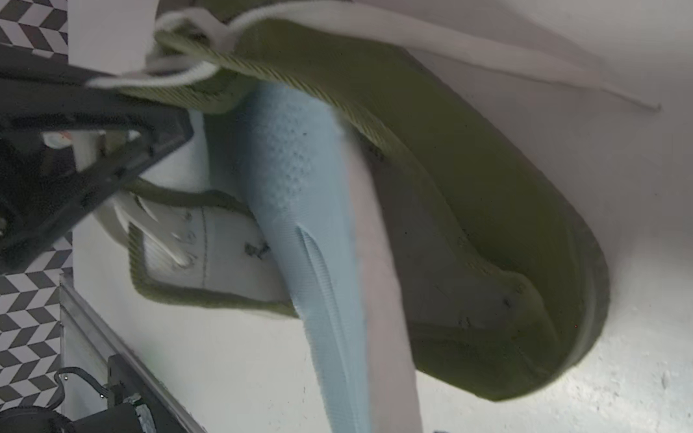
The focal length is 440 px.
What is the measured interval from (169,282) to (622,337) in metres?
0.166

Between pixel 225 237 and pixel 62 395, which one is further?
pixel 62 395

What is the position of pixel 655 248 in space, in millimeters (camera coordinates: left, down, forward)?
(-101, 9, 139)

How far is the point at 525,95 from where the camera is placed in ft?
0.525

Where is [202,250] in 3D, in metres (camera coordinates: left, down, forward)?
(0.058, 0.013, 0.180)

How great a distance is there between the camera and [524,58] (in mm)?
155

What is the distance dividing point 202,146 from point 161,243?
0.039 meters

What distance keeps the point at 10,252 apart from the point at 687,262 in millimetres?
225

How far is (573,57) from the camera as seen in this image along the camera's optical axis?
0.485ft

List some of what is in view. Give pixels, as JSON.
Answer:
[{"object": "olive shoe", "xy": [456, 179]}, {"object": "pale blue insole", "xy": [307, 206]}]

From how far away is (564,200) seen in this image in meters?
0.150

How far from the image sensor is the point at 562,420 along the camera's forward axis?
16.6 cm

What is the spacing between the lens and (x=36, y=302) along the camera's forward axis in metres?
0.615

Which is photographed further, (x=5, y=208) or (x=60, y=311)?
(x=60, y=311)

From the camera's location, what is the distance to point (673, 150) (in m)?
0.133

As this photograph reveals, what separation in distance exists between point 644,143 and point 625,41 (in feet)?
0.104

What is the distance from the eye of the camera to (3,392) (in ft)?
2.066

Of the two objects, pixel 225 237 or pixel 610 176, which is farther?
pixel 225 237
